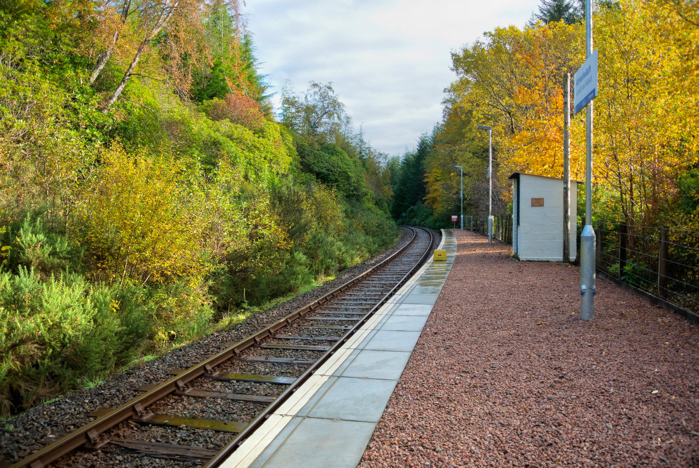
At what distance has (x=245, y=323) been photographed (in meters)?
9.50

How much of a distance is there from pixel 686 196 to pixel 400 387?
771 centimetres

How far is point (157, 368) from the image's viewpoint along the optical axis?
6.41m

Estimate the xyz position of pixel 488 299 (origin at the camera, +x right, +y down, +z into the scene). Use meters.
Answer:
(3.29, 1.55, 10.25)

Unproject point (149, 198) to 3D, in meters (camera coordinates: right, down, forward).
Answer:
(-3.74, -0.66, 8.11)

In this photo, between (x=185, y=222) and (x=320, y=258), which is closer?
(x=185, y=222)

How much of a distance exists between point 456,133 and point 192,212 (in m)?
39.3

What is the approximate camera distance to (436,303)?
10281 millimetres

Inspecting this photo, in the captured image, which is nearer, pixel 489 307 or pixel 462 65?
pixel 489 307

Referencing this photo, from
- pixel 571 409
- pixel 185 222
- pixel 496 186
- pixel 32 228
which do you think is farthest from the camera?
pixel 496 186

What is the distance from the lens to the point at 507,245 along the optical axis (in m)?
25.6

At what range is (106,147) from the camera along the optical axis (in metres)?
14.6

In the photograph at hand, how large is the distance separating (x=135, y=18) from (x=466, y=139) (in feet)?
99.7

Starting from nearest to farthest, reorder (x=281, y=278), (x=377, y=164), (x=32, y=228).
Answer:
(x=32, y=228) → (x=281, y=278) → (x=377, y=164)

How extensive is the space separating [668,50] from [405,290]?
325 inches

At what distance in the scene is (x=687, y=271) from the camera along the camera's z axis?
863 centimetres

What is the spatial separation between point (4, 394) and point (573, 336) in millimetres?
8016

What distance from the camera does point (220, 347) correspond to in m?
7.46

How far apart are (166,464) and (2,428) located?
1.96 meters

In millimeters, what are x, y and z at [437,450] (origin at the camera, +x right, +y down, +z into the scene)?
(786, 1938, 3873)

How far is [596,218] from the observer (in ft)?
47.1

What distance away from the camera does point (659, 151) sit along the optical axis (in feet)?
33.7

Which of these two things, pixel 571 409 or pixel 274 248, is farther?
pixel 274 248
